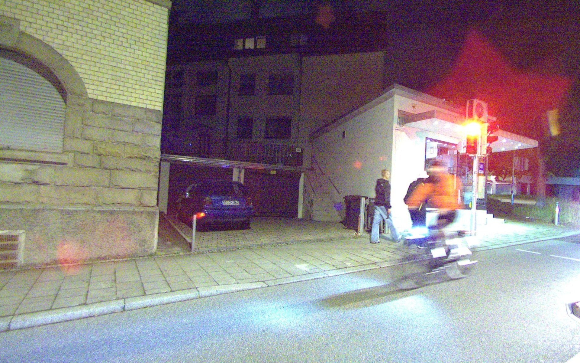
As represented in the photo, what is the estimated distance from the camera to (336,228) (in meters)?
9.11

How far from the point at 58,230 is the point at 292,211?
31.8 feet

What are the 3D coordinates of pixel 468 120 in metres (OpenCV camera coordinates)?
(5.22, -1.80, 8.82)

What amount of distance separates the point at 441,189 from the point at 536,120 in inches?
529

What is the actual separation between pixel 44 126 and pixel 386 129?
8.26 meters

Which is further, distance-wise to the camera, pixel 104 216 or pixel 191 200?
pixel 191 200

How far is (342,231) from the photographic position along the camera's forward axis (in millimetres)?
8481

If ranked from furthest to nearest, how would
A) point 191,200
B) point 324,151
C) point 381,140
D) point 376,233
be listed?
point 324,151
point 381,140
point 191,200
point 376,233

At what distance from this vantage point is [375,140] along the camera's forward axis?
9839mm

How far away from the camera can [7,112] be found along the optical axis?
15.5ft

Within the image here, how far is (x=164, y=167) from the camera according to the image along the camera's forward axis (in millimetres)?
11805

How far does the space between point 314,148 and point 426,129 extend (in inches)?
277

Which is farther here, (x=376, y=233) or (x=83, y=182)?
(x=376, y=233)

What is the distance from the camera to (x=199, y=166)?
12.3m

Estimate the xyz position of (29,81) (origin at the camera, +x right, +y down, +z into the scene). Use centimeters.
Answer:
(-431, -161, 487)

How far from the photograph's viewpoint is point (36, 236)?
185 inches

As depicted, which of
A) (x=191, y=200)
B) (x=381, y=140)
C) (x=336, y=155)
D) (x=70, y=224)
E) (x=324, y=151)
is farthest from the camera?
(x=324, y=151)

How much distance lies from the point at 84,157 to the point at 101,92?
113 cm

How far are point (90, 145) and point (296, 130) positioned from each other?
13.8 m

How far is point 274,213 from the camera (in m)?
13.4

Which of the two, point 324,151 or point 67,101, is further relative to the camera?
point 324,151

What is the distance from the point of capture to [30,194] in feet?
15.5

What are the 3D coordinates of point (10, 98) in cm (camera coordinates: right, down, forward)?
(-450, -131, 475)
